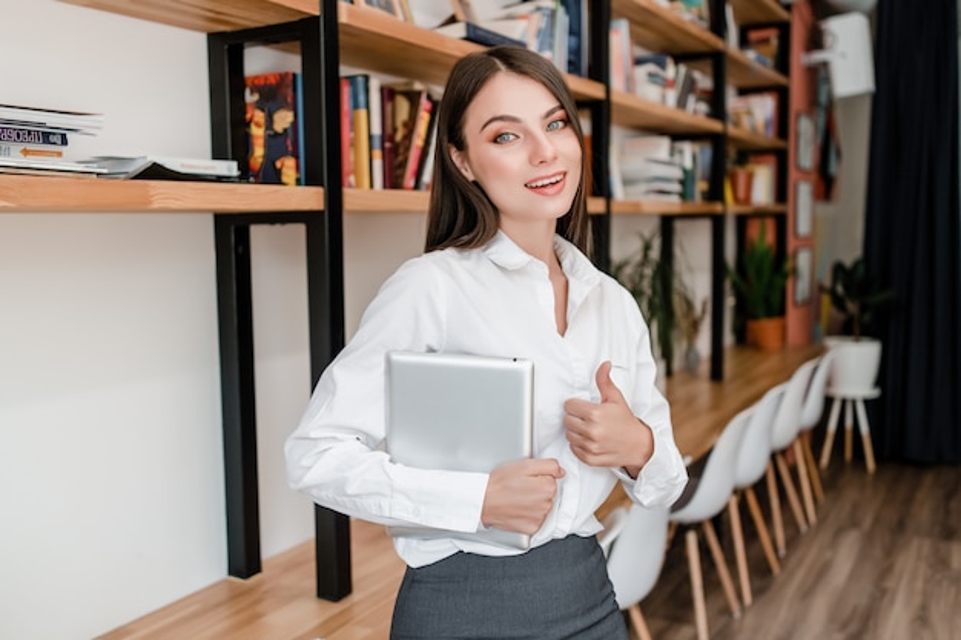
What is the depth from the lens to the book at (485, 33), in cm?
221.2
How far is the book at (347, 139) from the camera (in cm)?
196.8
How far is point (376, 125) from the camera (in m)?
2.016
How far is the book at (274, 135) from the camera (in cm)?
181.8
